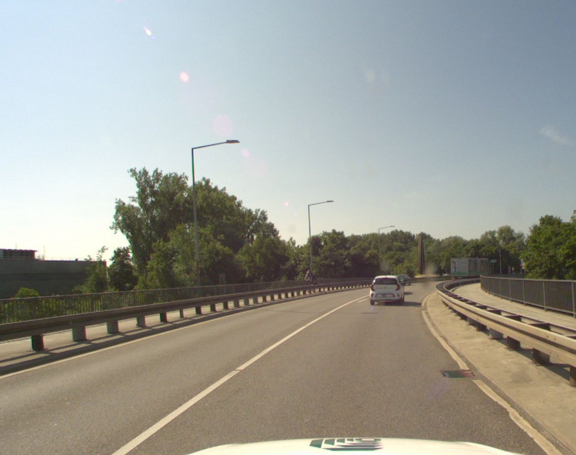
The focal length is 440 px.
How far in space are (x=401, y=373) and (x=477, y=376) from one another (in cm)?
110

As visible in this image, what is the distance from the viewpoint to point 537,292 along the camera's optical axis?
44.8 feet

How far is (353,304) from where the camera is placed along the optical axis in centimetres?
2200

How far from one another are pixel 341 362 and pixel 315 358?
60 centimetres

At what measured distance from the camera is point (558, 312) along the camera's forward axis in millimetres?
12105

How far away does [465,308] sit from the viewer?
414 inches

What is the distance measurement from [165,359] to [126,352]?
4.22ft

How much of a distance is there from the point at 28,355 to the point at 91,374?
2.43 m

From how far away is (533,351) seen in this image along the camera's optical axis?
594 cm

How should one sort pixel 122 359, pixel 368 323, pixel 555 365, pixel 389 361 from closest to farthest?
pixel 555 365
pixel 389 361
pixel 122 359
pixel 368 323

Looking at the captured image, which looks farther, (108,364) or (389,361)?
(108,364)

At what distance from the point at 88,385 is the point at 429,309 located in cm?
1367

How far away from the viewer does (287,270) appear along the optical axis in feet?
245

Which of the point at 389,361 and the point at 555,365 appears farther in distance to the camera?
the point at 389,361

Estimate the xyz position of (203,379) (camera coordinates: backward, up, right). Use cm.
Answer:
(-637, -220, -122)

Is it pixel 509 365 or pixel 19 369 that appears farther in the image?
pixel 19 369

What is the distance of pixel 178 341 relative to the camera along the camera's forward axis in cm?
1048

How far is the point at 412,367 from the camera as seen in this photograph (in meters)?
6.73

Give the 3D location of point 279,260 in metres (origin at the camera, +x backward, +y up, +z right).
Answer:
(-80.34, -6.11, -1.32)

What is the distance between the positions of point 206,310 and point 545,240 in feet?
239

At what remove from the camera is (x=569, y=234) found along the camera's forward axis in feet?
231

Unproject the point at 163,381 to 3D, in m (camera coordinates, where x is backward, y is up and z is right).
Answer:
(-6.39, -2.22, -1.78)

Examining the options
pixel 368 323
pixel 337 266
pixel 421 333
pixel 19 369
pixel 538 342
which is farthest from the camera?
pixel 337 266
